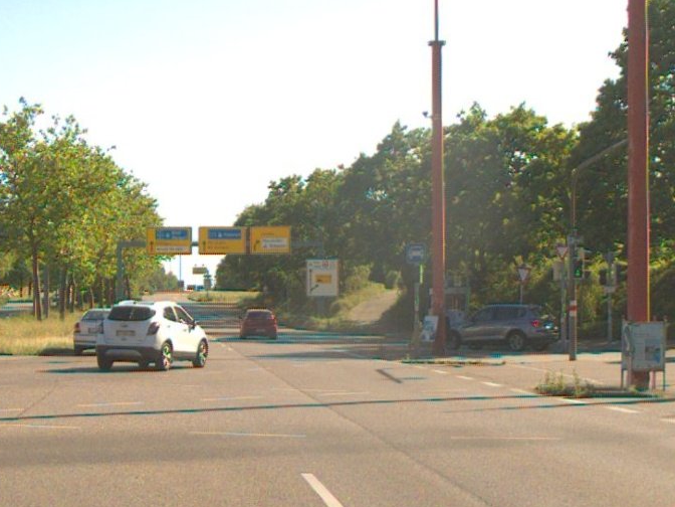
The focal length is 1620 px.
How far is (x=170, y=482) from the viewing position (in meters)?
14.4

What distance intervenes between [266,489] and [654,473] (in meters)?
4.21

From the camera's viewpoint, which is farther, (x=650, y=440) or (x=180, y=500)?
(x=650, y=440)

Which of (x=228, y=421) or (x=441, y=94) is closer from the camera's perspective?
(x=228, y=421)

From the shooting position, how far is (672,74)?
226 ft

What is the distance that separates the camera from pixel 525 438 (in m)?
19.8

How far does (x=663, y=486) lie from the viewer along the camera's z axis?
14831 mm

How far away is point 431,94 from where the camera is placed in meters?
56.0

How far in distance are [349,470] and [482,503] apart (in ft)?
8.62

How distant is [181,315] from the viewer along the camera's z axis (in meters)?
41.1

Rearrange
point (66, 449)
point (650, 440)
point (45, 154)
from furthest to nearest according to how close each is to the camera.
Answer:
point (45, 154), point (650, 440), point (66, 449)

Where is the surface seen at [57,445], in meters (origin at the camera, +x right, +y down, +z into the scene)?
(-3.11, 2.04, 17.84)

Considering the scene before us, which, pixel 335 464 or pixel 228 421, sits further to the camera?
pixel 228 421

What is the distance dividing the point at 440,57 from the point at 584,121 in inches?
757

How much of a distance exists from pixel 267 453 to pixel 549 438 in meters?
4.08

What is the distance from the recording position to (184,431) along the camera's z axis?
2011 centimetres

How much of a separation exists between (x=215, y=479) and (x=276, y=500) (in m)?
1.57

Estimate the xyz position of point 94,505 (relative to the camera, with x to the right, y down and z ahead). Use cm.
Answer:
(-191, 190, 1264)

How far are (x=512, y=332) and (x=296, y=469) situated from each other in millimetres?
45947

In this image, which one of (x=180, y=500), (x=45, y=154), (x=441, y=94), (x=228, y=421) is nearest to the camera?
(x=180, y=500)

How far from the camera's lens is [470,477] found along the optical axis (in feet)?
50.4

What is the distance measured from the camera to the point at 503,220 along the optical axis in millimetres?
77327

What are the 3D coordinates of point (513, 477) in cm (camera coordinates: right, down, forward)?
(164, 199, 1536)
